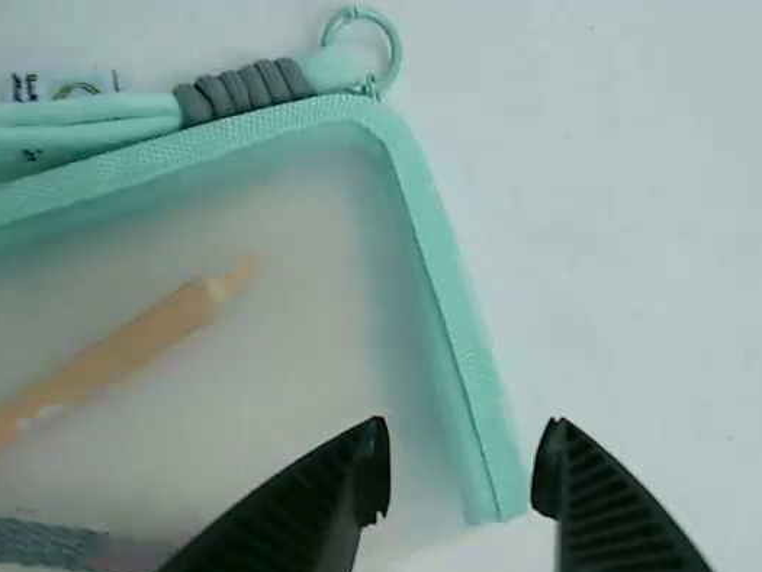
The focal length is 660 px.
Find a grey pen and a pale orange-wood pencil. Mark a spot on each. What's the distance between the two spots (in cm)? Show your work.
Grey pen: pixel (19, 537), depth ~ 19.3 cm
Pale orange-wood pencil: pixel (106, 363), depth ~ 19.0 cm
Difference across the image ~ 5.7 cm
Depth difference = 19.3 - 19.0 = 0.3 cm
Total distance = sqrt(difference across the image**2 + depth difference**2) = sqrt(5.7**2 + 0.3**2) = 5.7 cm
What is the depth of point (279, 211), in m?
0.193
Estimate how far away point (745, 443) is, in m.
0.218
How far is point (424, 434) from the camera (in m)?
0.205
